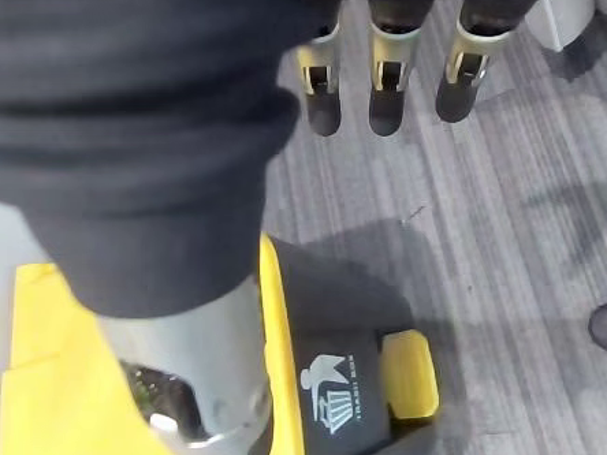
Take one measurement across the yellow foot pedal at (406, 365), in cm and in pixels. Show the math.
Actual span ≈ 11.8 cm
Opposite edges: (400, 333), (416, 419)
Apparent span = √((416 − 400)² + (419 − 333)²) = 87 px
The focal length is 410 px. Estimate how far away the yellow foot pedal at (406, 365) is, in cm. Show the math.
Depth = focal length × actual span ÷ apparent span = 410 × 11.8 ÷ 87 = 55.6 cm
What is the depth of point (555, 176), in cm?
58.0
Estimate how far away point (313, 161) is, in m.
0.795
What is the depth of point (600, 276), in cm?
53.0
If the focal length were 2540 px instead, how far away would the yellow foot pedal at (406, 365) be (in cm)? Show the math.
Depth = focal length × actual span ÷ apparent span = 2540 × 11.8 ÷ 87 = 344.5 cm
